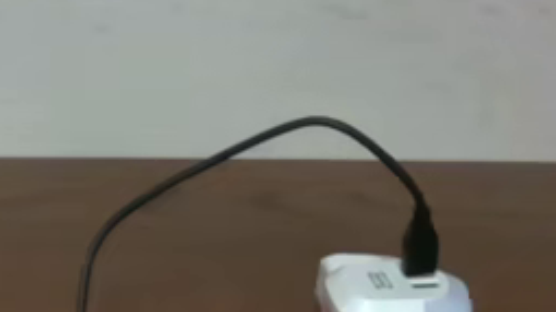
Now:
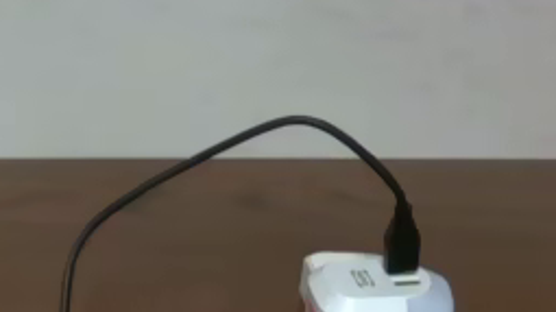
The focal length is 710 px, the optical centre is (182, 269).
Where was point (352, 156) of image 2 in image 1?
[370, 157]
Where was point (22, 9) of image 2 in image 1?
[40, 9]
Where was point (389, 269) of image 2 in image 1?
[407, 271]
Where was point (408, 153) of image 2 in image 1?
[426, 155]
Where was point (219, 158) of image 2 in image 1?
[236, 158]
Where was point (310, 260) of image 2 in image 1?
[327, 262]
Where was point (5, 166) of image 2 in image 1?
[21, 165]
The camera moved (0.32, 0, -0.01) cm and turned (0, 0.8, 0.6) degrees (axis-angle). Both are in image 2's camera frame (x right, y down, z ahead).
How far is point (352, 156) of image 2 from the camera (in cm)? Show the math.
Match in image 1: (370, 157)
Lens distortion: small
Without the rotation = (370, 157) rotated by (0, -0.8, -0.6) degrees = (358, 155)
Shift in x = 358 - 352 = 6 px, too small to triangulate
Estimated depth ≈ 62.0 cm
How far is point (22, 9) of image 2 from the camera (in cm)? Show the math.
Match in image 1: (40, 9)
Lens distortion: small
Without the rotation = (40, 9) rotated by (0, -0.8, -0.6) degrees = (27, 10)
Shift in x = 27 - 22 = 5 px, too small to triangulate
Estimated depth ≈ 54.3 cm
